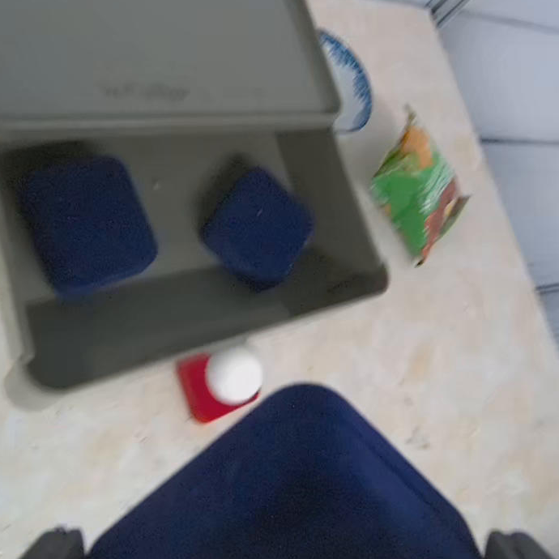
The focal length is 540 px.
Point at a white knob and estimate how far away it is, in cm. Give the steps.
Location: (235, 373)
Opposite edges: (207, 387), (262, 364)
Size in the image = √((262 - 207)² + (387 - 364)²) = 60 px
Physical size ≈ 2.9 cm
Distance from the camera = focal length × physical size / size in the image = 540 × 2.9 / 60 = 26.1 cm
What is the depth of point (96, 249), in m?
0.26
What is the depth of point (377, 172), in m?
0.59
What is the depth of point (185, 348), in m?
0.24
